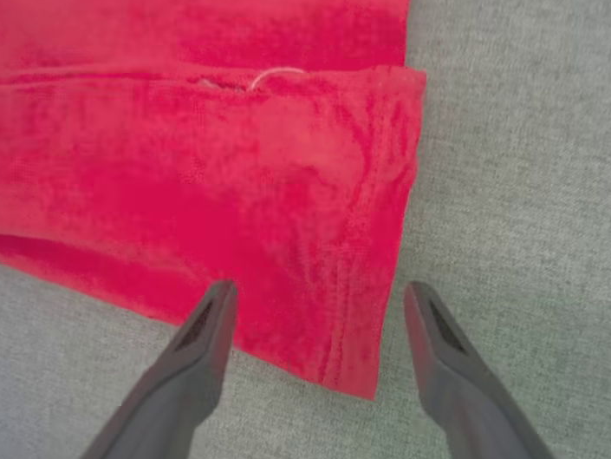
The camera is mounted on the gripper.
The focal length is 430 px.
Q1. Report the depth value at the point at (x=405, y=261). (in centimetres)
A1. 15.0 cm.

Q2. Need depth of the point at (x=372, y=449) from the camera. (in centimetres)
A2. 14.8 cm.

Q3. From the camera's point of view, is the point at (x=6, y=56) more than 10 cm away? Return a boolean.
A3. True

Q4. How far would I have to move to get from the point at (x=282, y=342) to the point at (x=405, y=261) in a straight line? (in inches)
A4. 2.0 in.

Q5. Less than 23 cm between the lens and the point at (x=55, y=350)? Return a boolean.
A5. True

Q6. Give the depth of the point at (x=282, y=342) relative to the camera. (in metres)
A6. 0.148 m.

